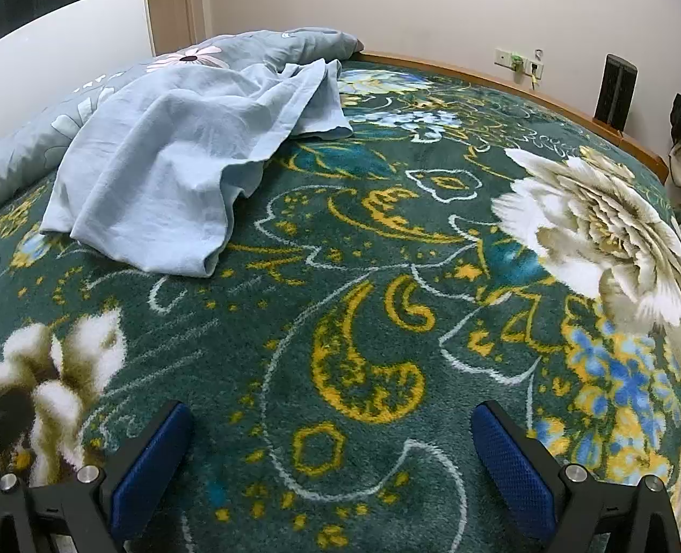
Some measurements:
Question: Would point (559, 126) be more than 20 cm from the camera in this shot?
Answer: yep

Question: From the camera's point of view, which is nearer: point (168, 473) or point (179, 75)? Reply in plain English.
Answer: Point (168, 473) is in front.

Question: i need the depth for point (505, 227)
Reply in plain English.
Answer: The camera is 18.0 cm from point (505, 227).

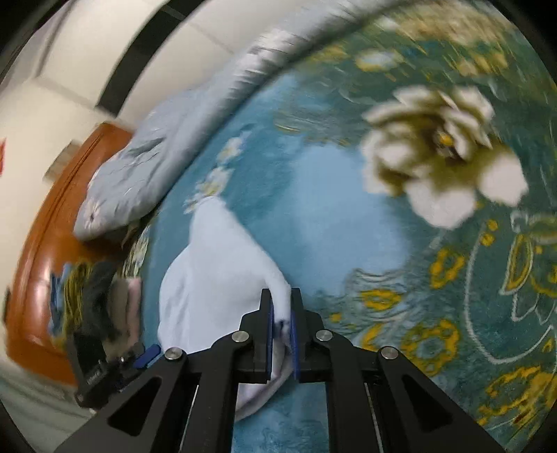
Question: Would point (366, 363) be more than 15 cm from the camera in this shot?
Answer: nope

Question: From the camera's point of view, which is nearer: point (335, 345) or point (143, 195)? Reply in plain English.
Answer: Point (335, 345) is in front.

Question: i need the depth for point (381, 149)
Reply in plain English.
Answer: The camera is 16.7 cm from point (381, 149).

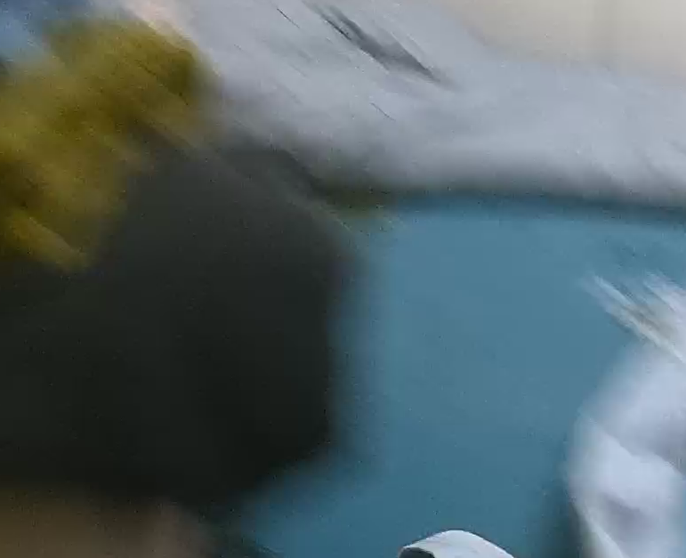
Question: Would point (632, 433) be more than 10 cm from the camera in this shot?
Answer: yep

Question: From the camera's point of view, which is nearer: point (607, 240) or point (291, 539)? Reply in plain English.
Answer: Point (291, 539) is in front.

Question: i need the depth for point (557, 12)
Reply in plain English.
Answer: The camera is 154.8 cm from point (557, 12).

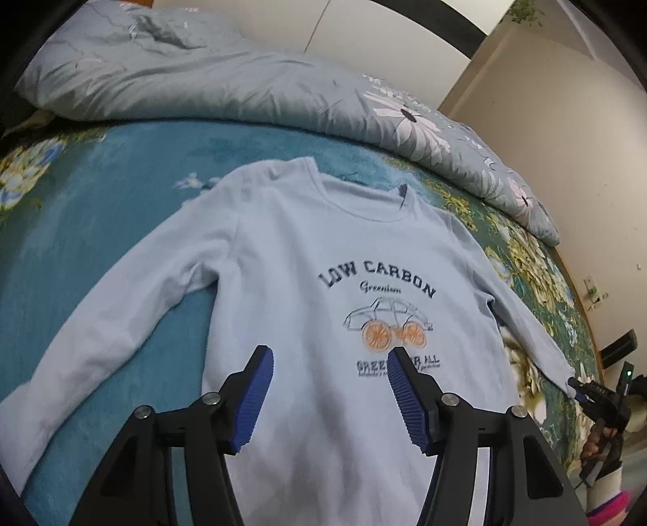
Question: Would point (267, 153) be more than 17 cm from the camera in this shot?
Answer: yep

Question: From the camera's point of view, which is nearer: point (168, 177) or point (293, 128)? Reply in plain English.
Answer: Point (168, 177) is in front.

Question: i need the depth for point (311, 190)
Reply in plain English.
Answer: The camera is 27.8 cm from point (311, 190).

